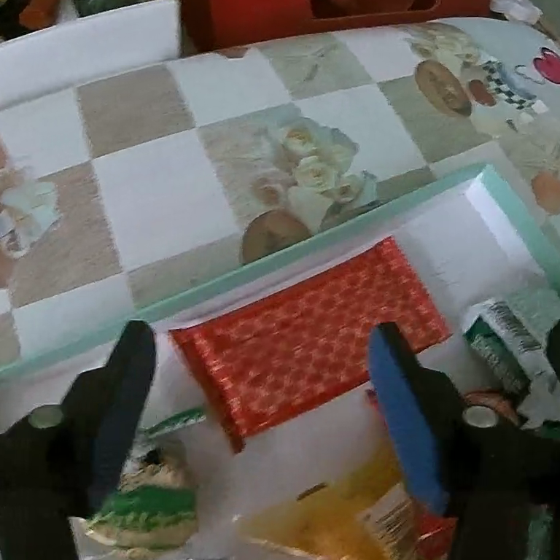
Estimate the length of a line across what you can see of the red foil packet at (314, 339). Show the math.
Actual size ≈ 5.3 cm
Edge pixels: (286, 288), (343, 392)
Apparent size = √((343 - 286)² + (392 - 288)²) = 119 px
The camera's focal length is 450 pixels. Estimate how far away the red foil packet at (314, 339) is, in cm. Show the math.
Distance = focal length · actual size / apparent size = 450 · 5.3 / 119 = 20.0 cm
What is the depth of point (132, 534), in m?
0.13
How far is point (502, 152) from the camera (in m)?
0.27
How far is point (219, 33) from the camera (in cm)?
32.9
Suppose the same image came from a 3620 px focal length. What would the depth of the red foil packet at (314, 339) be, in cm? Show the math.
Distance = focal length · actual size / apparent size = 3620 · 5.3 / 119 = 161.2 cm
